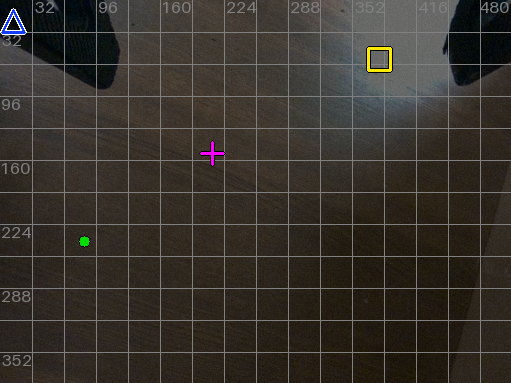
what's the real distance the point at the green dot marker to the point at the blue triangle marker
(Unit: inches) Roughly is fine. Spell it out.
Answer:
Fourteen inches
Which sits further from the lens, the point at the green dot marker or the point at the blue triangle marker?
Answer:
The point at the green dot marker
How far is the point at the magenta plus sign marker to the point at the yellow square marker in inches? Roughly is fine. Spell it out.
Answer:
Eleven inches
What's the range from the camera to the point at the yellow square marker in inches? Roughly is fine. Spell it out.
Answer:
Nineteen inches
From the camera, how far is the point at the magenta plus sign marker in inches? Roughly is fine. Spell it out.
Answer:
Sixteen inches
